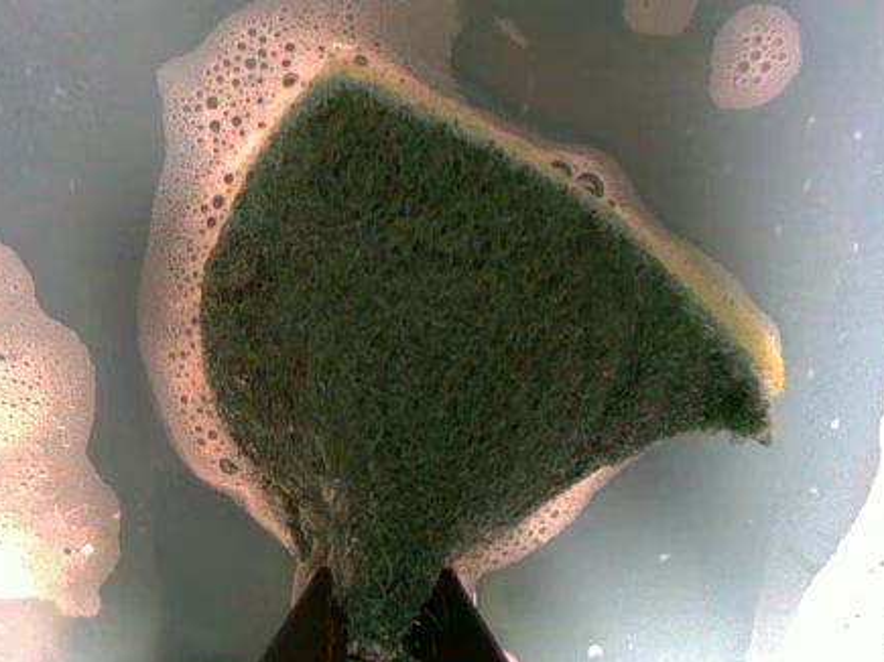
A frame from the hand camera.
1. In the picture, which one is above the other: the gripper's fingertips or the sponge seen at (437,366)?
the sponge seen at (437,366)
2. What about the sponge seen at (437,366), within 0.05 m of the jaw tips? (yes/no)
yes
